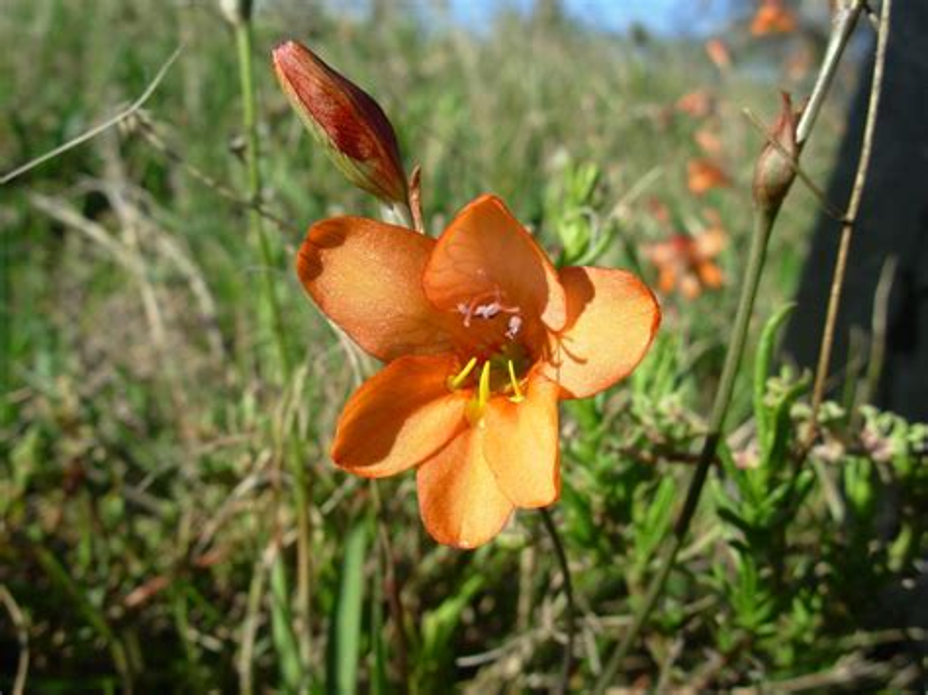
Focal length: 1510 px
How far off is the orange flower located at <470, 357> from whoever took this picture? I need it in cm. 23.8
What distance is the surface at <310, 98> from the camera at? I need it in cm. 22.5
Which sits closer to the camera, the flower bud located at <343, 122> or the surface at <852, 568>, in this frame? flower bud located at <343, 122>
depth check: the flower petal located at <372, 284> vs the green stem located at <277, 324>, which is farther green stem
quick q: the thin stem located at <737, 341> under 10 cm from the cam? no
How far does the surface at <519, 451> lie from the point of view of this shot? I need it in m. 0.213
